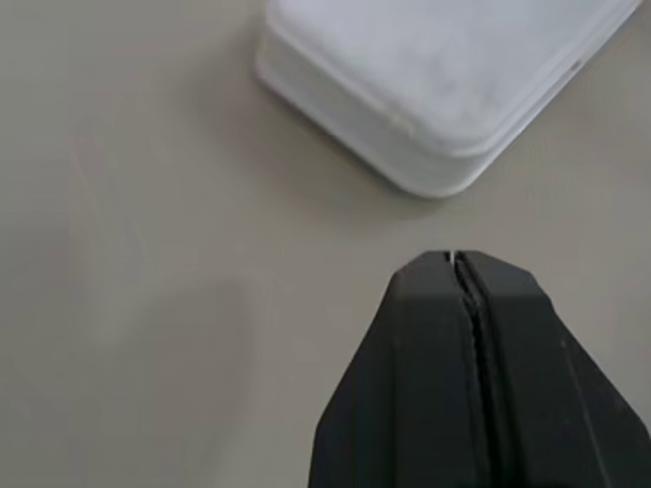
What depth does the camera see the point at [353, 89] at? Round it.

17cm.

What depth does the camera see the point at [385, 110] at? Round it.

17cm.

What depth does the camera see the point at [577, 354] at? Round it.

7cm.

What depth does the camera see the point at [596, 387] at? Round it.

7cm.

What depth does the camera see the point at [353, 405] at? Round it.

7cm.

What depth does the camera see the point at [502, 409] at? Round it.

6cm.

